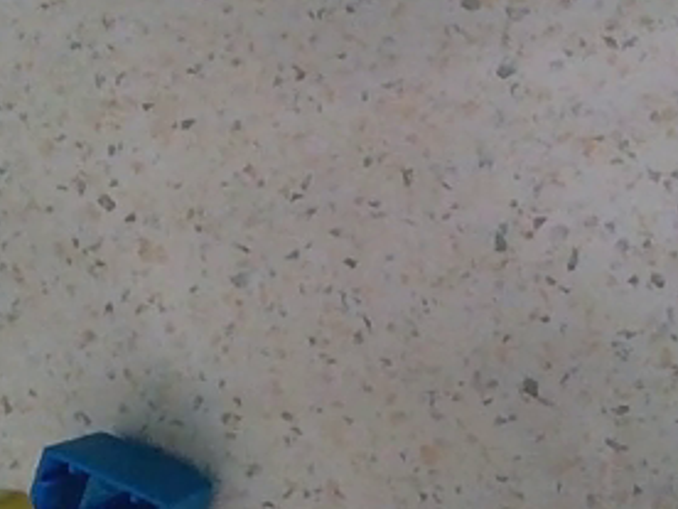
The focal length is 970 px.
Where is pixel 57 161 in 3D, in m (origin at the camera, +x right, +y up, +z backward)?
(-0.068, 0.023, -0.249)

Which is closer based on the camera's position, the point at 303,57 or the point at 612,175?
the point at 612,175

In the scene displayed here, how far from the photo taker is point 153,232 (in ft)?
0.782

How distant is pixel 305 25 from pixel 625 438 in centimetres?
11.6

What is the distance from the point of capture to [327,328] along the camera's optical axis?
221 millimetres

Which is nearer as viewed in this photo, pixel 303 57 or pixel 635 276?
pixel 635 276

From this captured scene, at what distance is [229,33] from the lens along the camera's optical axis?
230mm

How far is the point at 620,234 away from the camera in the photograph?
0.194 metres

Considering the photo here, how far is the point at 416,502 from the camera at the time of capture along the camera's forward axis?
0.699 ft

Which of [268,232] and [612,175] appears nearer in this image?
[612,175]

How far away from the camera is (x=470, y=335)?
0.208 metres

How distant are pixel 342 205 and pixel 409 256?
0.019 meters

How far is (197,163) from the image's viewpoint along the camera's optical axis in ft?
0.766

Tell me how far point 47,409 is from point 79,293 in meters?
0.029

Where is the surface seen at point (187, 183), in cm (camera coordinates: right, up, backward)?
(-3.5, 1.7, -23.5)

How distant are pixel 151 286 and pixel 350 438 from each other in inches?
2.38

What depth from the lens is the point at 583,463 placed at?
0.198 metres

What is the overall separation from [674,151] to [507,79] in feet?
0.128

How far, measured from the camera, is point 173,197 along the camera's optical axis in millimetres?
236

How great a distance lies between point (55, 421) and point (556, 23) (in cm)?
15.3

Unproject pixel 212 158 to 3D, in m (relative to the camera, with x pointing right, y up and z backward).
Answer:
(-0.029, 0.023, -0.232)
